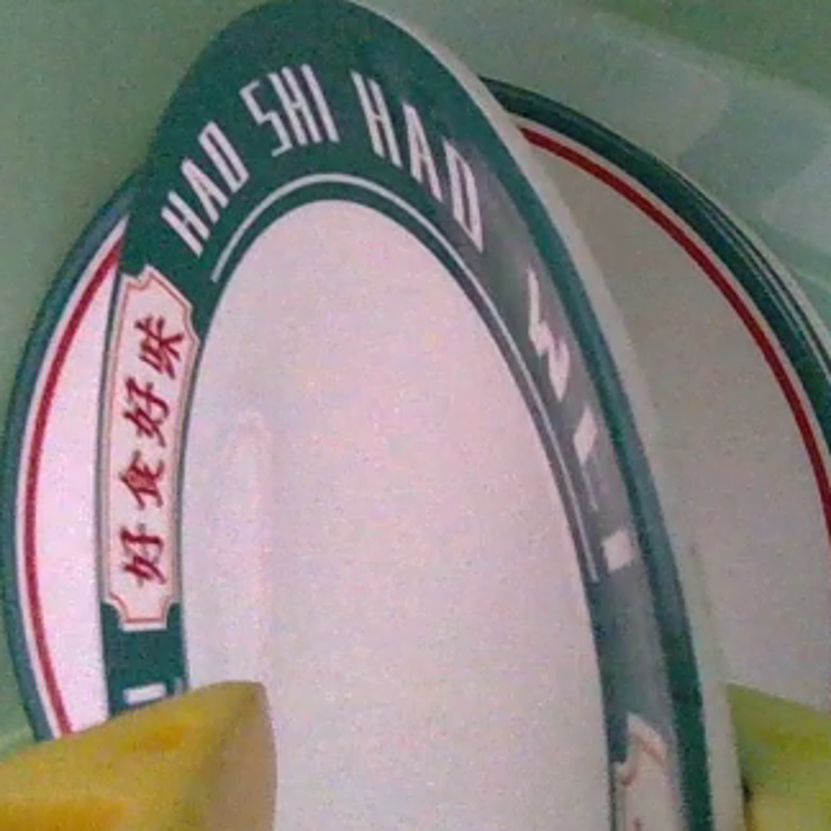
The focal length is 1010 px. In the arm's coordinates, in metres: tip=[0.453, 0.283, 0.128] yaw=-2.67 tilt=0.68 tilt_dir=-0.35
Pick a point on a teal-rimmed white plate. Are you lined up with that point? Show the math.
Teal-rimmed white plate: pixel (391, 583)
Going straight down, the gripper lands at: (505, 712)
Gap right in the image ≈ -0.017 m
Gap up in the image ≈ 0.010 m
Image right, in the arm's axes = (cos(yaw), sin(yaw)) = (cos(-2.67), sin(-2.67)) = (-0.891, -0.454)
Image up, in the arm's axes = (-sin(yaw), cos(yaw)) = (0.454, -0.891)
Move = gap right · image right + gap up · image up = -0.017 · (-0.891, -0.454) + 0.010 · (0.454, -0.891) = (0.020, -0.001) m
New position = tip + move = (0.453, 0.283) + (0.020, -0.001) = (0.473, 0.282) m
Distance to move = √(0.020² + (-0.001)²) = 0.02002 m
Lined up (within 0.02 m)? 0.02002 ≥ 0.02, so no
